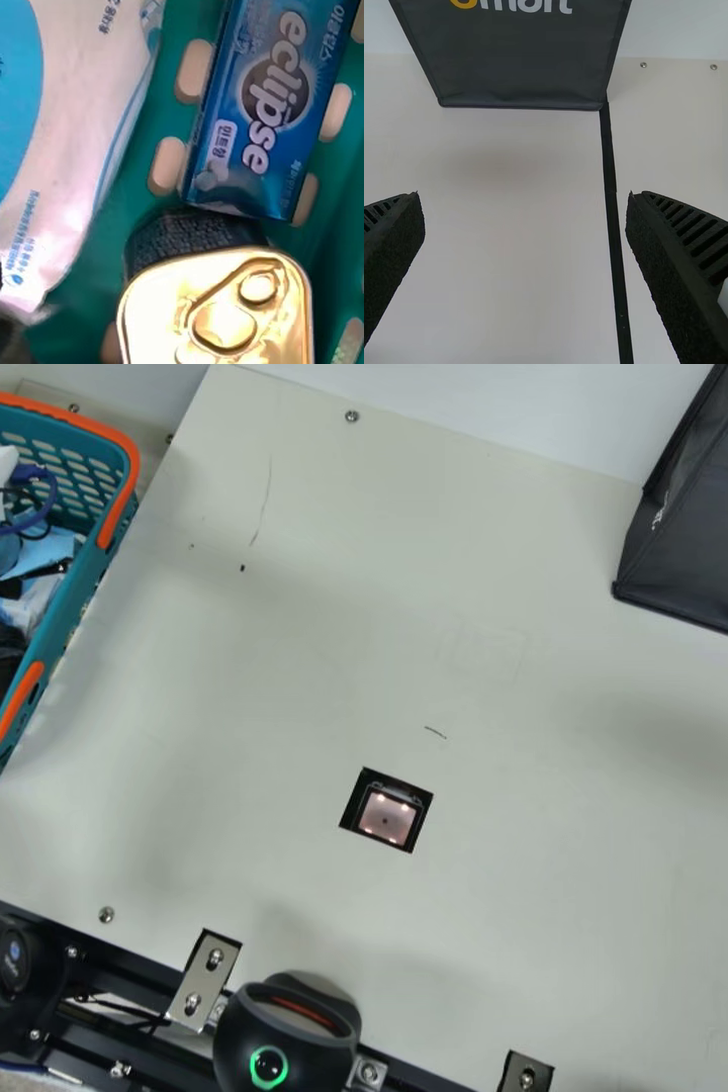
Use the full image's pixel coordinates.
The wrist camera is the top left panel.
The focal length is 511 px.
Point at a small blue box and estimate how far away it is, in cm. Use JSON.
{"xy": [270, 86], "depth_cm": 15.7}
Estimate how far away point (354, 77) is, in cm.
18.7
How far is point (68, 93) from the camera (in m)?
0.128
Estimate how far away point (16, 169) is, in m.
0.132
